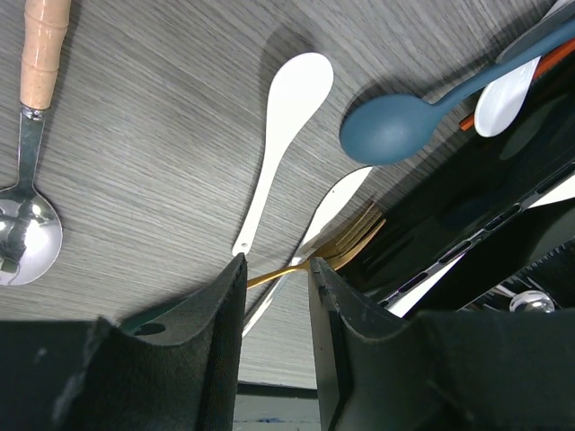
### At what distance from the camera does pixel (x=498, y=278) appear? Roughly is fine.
9 inches

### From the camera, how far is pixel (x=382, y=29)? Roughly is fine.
6 inches

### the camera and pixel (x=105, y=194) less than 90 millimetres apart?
no

